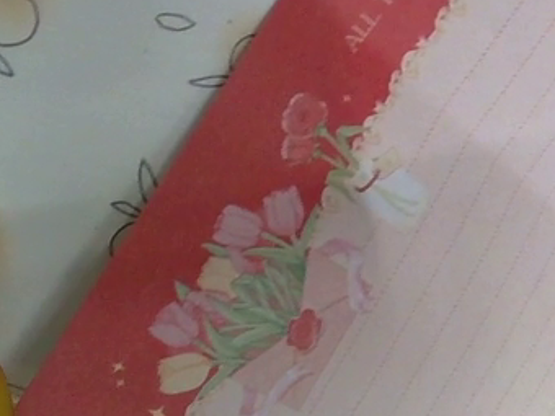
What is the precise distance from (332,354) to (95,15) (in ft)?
0.254

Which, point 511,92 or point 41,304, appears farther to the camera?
point 511,92

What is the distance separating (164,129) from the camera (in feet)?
0.341

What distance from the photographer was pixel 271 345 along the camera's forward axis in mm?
122

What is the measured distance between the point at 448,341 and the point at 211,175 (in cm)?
6.6

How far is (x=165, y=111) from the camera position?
0.339 ft

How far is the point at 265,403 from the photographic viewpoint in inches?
4.92

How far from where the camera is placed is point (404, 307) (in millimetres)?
132

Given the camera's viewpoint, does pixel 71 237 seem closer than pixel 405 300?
Yes

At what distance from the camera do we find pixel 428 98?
12.2 cm

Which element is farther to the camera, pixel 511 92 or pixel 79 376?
pixel 511 92

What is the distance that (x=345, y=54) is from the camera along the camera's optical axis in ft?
0.368

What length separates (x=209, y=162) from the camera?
0.352 feet

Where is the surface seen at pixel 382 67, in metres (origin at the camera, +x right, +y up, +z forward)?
(0.020, 0.026, 0.116)

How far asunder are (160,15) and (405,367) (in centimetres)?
8.7

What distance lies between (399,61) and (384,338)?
0.056 m

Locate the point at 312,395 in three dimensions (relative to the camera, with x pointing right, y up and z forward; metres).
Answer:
(0.007, -0.037, 0.129)

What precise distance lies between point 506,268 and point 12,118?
10.5cm

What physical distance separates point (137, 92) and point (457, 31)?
0.062 metres

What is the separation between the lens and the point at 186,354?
115 millimetres

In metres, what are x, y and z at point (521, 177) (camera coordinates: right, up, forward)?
(0.053, 0.007, 0.136)
